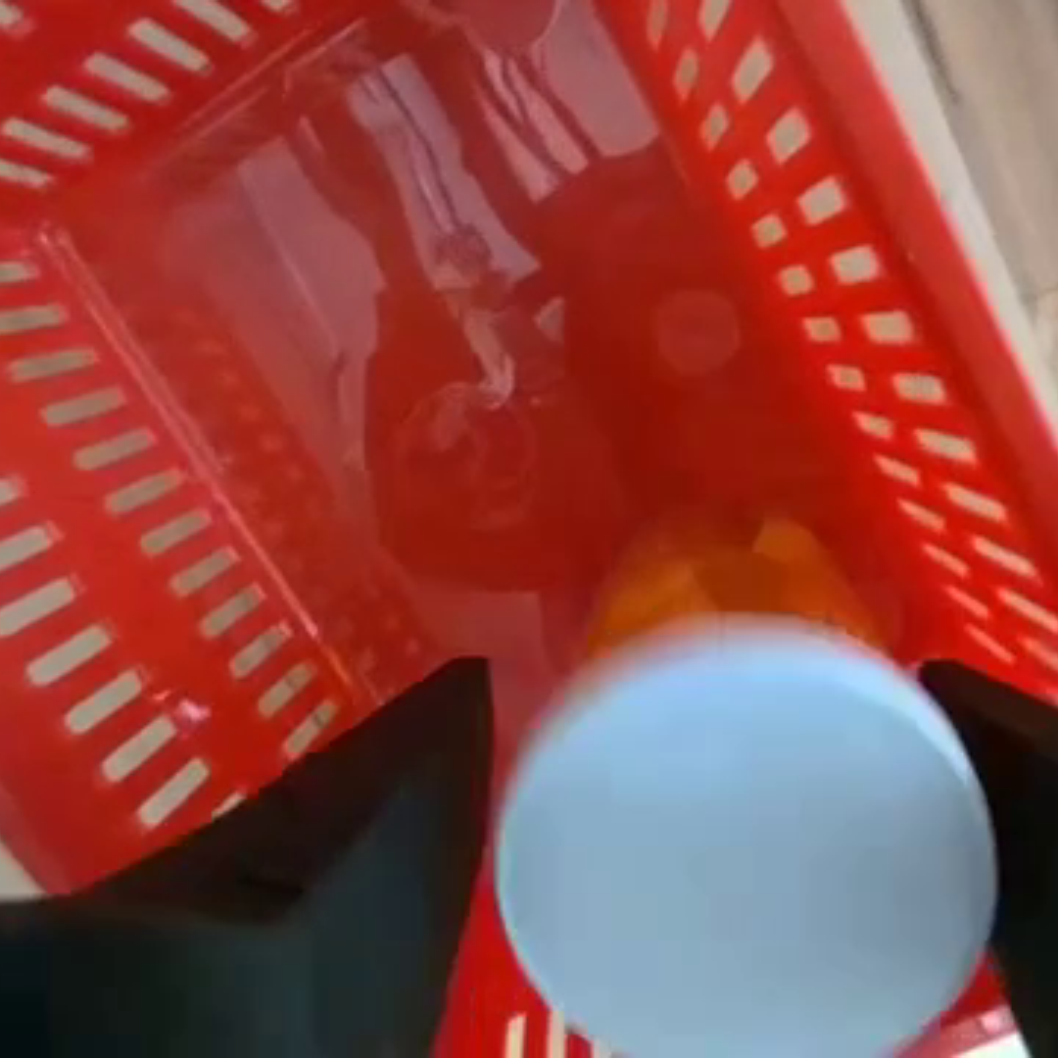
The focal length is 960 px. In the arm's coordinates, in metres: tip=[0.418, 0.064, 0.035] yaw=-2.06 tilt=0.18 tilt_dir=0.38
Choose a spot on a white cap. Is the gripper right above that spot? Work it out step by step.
White cap: pixel (745, 856)
Where the gripper would land: (717, 693)
Gap right in the image ≈ 0.003 m
Gap up in the image ≈ -0.004 m
Image right, in the arm's axes = (cos(yaw), sin(yaw)) = (cos(-2.06), sin(-2.06)) = (-0.470, -0.883)
Image up, in the arm's axes = (-sin(yaw), cos(yaw)) = (0.883, -0.470)
Move = gap right × image right + gap up × image up = 0.003 × (-0.470, -0.883) + (-0.004) × (0.883, -0.470) = (-0.005, -0.001) m
New position = tip + move = (0.418, 0.064) + (-0.005, -0.001) = (0.413, 0.063) m
Distance to move = √((-0.005)² + (-0.001)²) = 0.005 m
Lined up (within 0.02 m)? 0.005 < 0.02, so yes
